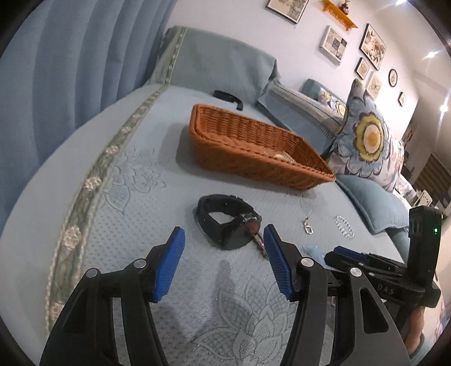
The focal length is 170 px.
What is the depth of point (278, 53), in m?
1.05
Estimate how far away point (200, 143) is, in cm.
21.7
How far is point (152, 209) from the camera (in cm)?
18.5
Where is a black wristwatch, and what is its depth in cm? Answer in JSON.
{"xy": [234, 234], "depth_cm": 16.3}
